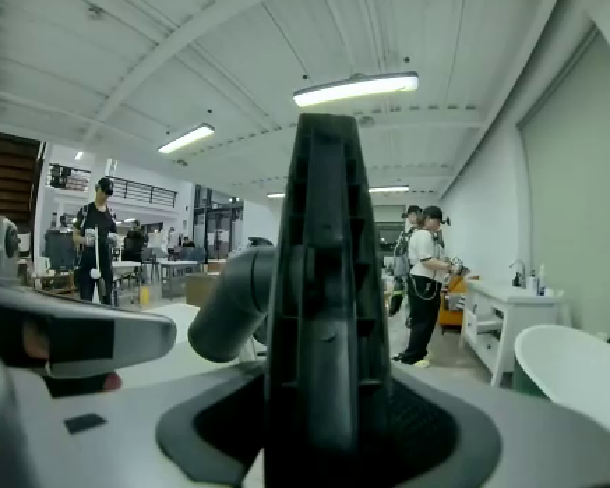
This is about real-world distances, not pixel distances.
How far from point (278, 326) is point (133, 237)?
5.466m

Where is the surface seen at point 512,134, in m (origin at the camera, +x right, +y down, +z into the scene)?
(2.192, -1.243, 1.513)

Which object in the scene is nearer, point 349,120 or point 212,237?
point 349,120

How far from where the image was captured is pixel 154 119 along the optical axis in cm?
253.6

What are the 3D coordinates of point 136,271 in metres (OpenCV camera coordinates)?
(-3.703, 0.542, 4.018)

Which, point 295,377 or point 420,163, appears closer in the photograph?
point 295,377

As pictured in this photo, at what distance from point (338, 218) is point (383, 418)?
0.315 feet

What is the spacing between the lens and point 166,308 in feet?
5.211

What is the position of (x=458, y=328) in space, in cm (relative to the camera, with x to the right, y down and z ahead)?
(209.4, 115.7, 232.1)

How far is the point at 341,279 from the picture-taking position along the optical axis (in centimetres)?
9.5

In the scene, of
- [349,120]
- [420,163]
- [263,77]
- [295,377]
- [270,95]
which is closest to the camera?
[295,377]

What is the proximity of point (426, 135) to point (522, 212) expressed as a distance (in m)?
1.912

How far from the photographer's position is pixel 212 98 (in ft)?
7.446

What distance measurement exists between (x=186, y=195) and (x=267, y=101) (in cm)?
377.8

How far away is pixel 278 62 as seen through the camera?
68.47 inches

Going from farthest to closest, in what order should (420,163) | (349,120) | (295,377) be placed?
(420,163) → (349,120) → (295,377)

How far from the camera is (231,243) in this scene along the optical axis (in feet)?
16.332

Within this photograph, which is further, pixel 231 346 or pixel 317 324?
pixel 231 346

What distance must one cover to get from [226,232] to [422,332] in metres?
4.609

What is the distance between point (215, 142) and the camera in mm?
3432

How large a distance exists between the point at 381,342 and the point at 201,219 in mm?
5666

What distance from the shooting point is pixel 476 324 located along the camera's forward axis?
1.163 meters

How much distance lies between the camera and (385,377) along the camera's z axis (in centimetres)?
7.4
